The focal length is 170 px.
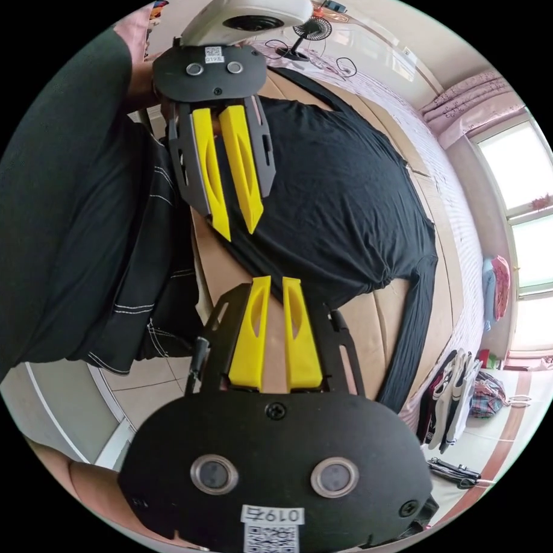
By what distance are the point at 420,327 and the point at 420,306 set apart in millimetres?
59

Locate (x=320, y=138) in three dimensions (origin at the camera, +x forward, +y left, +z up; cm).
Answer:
(30.1, -9.7, 31.1)

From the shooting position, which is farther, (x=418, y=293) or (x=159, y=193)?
(x=418, y=293)

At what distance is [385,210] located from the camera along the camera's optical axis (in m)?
0.334

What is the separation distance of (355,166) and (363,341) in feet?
1.244

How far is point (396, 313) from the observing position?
31.9cm

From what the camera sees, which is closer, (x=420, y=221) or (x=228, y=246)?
(x=228, y=246)

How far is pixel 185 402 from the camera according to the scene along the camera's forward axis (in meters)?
0.043

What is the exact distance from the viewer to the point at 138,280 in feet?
0.609

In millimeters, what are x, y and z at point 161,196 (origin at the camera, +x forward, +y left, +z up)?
(190, 161, 113)

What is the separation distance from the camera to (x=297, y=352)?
6.9cm

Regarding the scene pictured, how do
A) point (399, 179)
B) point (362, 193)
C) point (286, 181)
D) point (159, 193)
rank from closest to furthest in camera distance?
point (159, 193), point (286, 181), point (362, 193), point (399, 179)

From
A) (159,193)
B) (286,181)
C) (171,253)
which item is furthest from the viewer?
(286,181)

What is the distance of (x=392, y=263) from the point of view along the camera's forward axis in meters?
0.308

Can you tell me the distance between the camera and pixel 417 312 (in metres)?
0.348

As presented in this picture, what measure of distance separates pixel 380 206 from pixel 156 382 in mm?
1268

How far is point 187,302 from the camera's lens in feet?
0.779

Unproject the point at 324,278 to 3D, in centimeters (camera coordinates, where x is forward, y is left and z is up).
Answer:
(25.0, -7.3, -0.2)

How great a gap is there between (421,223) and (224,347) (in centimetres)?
64.0

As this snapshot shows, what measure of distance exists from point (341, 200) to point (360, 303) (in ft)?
0.639

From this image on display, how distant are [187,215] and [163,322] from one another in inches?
6.73

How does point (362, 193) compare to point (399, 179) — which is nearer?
point (362, 193)

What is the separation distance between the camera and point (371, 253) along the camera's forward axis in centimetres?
28.7
